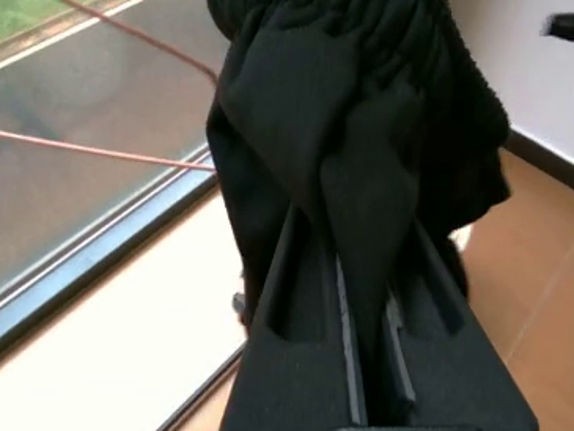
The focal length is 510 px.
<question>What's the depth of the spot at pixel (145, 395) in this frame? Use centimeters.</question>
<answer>121.5 centimeters</answer>
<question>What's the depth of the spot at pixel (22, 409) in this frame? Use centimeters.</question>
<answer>115.6 centimeters</answer>
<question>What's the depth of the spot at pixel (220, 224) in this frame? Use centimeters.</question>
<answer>149.3 centimeters</answer>
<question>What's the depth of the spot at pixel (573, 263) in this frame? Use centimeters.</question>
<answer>168.1 centimeters</answer>
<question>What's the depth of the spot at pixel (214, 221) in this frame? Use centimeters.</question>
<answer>150.1 centimeters</answer>
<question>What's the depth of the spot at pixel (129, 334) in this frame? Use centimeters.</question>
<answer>128.6 centimeters</answer>
